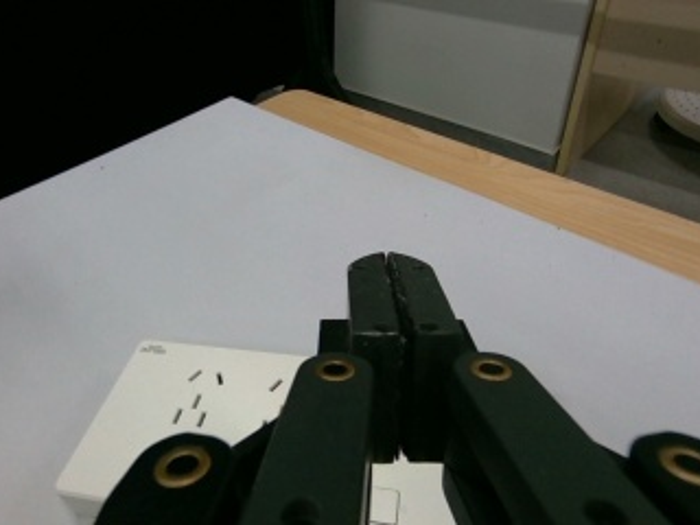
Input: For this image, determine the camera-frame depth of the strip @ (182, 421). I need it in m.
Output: 0.225 meters
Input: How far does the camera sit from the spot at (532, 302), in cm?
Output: 29.8 centimeters
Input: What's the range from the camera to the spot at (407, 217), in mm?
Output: 369 millimeters
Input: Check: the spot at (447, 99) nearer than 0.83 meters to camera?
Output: Nope
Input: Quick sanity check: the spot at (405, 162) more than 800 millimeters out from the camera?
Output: Nope
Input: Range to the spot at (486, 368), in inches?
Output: 2.8 inches
